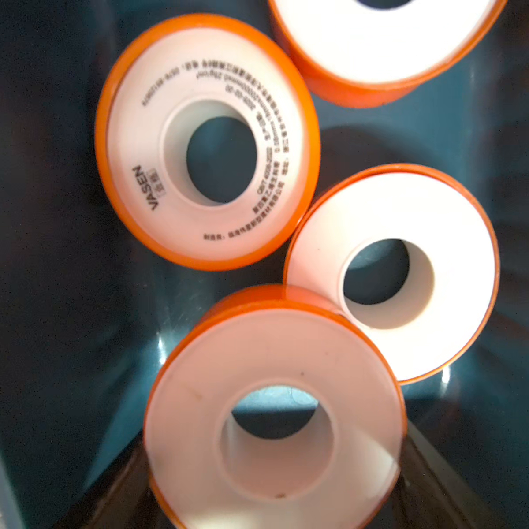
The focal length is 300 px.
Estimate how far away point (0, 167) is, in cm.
7.6
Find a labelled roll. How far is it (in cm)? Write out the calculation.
Position in the image: (201, 68)
Edges: (95, 142), (319, 142)
Apparent size = 319 − 95 = 224 px
Physical size ≈ 7.0 cm
Depth = focal length × physical size / apparent size = 300 × 7.0 / 224 = 9.4 cm
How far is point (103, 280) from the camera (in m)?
0.113
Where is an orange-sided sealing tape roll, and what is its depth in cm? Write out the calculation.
Position in the image: (310, 486)
Edges: (147, 407), (404, 407)
Apparent size = 404 − 147 = 257 px
Physical size ≈ 6.7 cm
Depth = focal length × physical size / apparent size = 300 × 6.7 / 257 = 7.8 cm
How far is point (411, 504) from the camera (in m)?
0.080
